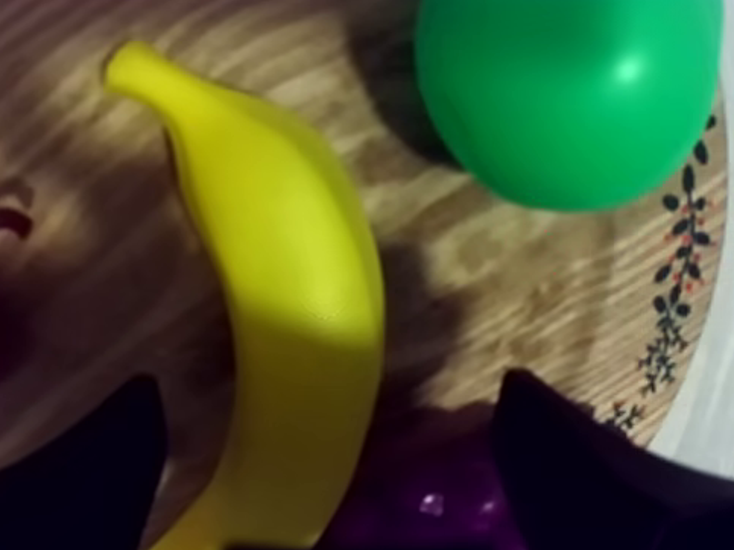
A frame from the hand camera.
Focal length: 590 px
Which is the closer of the two, the surface at column 462, row 347 or the surface at column 291, row 538? Format: JSON
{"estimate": "surface at column 291, row 538"}
Work out how far the surface at column 357, row 64 is from the camera's viewpoint. In cm, please. No need to be exact. Format: JSON
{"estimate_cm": 14}
Which lies at a shorter distance from the camera: the surface at column 380, row 104 or the surface at column 520, row 23? Format: JSON
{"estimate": "surface at column 520, row 23"}
Between the surface at column 520, row 23 and the surface at column 58, row 186, how far is it in cm? No need to be exact. Format: JSON
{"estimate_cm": 11}
Could you check which is nearer to the camera, the surface at column 58, row 186 or the surface at column 442, row 331? Format: JSON
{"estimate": "surface at column 58, row 186"}
